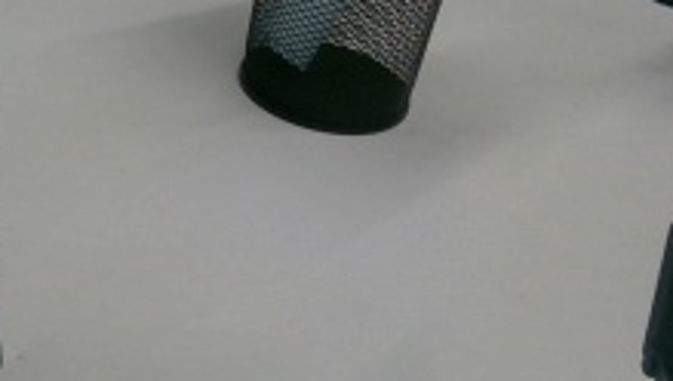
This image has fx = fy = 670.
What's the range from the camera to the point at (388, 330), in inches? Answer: That's 8.4 in.
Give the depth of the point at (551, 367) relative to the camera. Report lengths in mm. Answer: The depth is 219 mm.
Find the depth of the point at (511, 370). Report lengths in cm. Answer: It's 21.2 cm away.
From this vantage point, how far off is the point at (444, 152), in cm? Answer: It's 31.1 cm away.
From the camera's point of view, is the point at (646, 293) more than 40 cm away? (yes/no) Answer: no
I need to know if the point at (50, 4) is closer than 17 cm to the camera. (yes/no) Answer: no
